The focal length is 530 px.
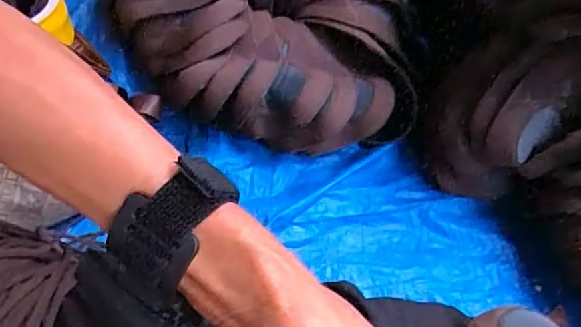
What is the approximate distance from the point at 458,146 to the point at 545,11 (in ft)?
0.637

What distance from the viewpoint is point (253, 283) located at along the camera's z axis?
19.1cm

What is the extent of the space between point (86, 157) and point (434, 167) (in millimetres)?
650

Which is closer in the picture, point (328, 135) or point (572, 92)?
point (572, 92)

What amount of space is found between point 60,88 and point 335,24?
62.7cm

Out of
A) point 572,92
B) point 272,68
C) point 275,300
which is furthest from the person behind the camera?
point 272,68

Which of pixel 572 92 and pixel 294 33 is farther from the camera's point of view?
pixel 294 33

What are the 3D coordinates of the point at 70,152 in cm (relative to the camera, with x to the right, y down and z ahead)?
(-8.5, -0.4, 19.8)

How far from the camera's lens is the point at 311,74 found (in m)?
0.762

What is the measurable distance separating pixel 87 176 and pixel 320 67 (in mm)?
596

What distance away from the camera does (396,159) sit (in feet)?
2.624

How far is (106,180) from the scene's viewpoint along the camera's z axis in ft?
0.651

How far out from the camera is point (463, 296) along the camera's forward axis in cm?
74.3

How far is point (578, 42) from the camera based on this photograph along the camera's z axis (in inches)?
25.50

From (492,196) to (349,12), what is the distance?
0.319 metres

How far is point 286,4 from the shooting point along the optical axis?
0.854 meters

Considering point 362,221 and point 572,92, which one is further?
point 362,221

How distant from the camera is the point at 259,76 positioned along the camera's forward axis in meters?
0.740

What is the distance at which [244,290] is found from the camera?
0.633 feet

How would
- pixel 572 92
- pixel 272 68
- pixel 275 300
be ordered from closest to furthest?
1. pixel 275 300
2. pixel 572 92
3. pixel 272 68

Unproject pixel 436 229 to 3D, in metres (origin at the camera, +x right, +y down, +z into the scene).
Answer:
(0.198, 0.092, 0.775)

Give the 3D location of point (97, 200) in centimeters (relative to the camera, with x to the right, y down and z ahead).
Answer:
(-7.6, 1.5, 20.2)

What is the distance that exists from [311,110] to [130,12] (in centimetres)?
32.1
